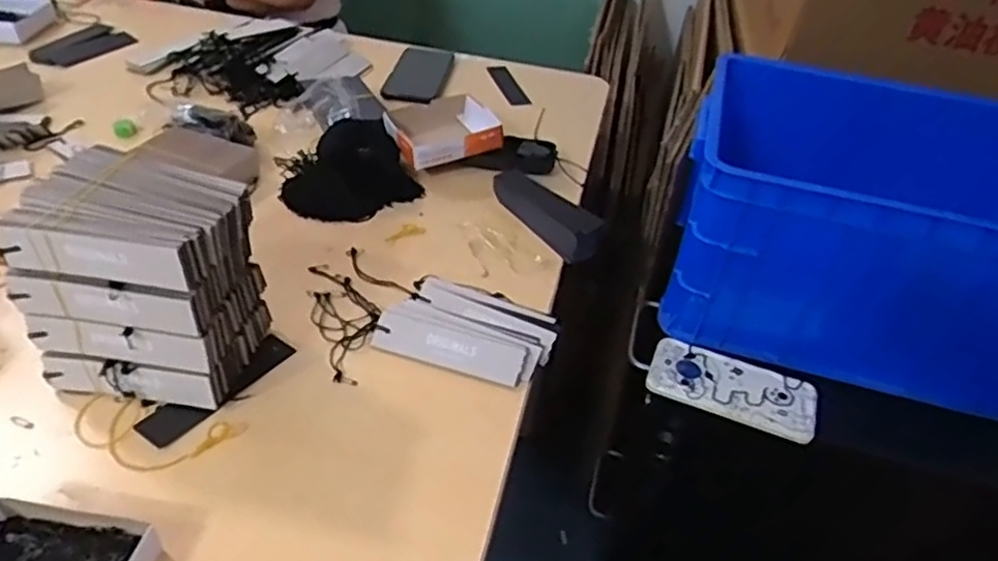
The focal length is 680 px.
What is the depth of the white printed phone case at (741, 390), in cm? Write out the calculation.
Opposite edges: (650, 362), (816, 418)
Actual size ≈ 18.2 cm
Size in the image = √((816 − 650)² + (418 − 362)²) = 175 px
Depth = focal length × actual size / size in the image = 680 × 18.2 / 175 = 70.7 cm
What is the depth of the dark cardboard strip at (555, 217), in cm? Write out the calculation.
Opposite edges: (492, 184), (599, 245)
Actual size ≈ 13.0 cm
Size in the image = √((599 − 492)² + (245 − 184)²) = 123 px
Depth = focal length × actual size / size in the image = 680 × 13.0 / 123 = 71.9 cm
